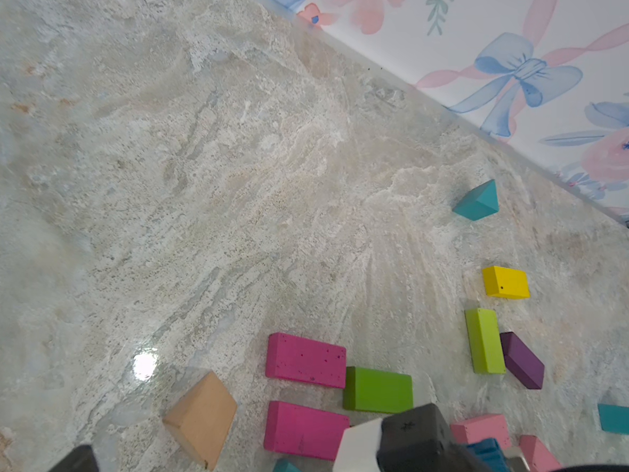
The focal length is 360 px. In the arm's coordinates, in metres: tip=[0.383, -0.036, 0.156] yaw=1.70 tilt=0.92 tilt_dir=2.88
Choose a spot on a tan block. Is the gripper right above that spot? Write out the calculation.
Tan block: pixel (199, 421)
Going straight down, the gripper lands at: (177, 430)
Error right in the picture ≈ 0.013 m
Error up in the picture ≈ 0.003 m
Picture right, in the arm's axes = (cos(yaw), sin(yaw)) = (cos(1.70), sin(1.70)) = (-0.129, 0.992)
Picture up, in the arm's axes = (-sin(yaw), cos(yaw)) = (-0.992, -0.129)
Move = error right · picture right + error up · picture up = 0.013 · (-0.129, 0.992) + 0.003 · (-0.992, -0.129) = (-0.005, 0.013) m
Target = tip + move = (0.383, -0.036) + (-0.005, 0.013) = (0.378, -0.023) m
Distance to move = √((-0.005)² + 0.013²) = 0.014 m
Lined up (within 0.02 m)? 0.014 < 0.02, so yes
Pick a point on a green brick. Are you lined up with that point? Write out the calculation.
Green brick: pixel (376, 390)
Going straight down, the gripper lands at: (177, 430)
Error right in the picture ≈ 0.158 m
Error up in the picture ≈ 0.019 m
Picture right, in the arm's axes = (cos(yaw), sin(yaw)) = (cos(1.70), sin(1.70)) = (-0.129, 0.992)
Picture up, in the arm's axes = (-sin(yaw), cos(yaw)) = (-0.992, -0.129)
Move = error right · picture right + error up · picture up = 0.158 · (-0.129, 0.992) + 0.019 · (-0.992, -0.129) = (-0.039, 0.154) m
Target = tip + move = (0.383, -0.036) + (-0.039, 0.154) = (0.344, 0.118) m
Distance to move = √((-0.039)² + 0.154²) = 0.159 m
Lined up (within 0.02 m)? 0.159 ≥ 0.02, so no
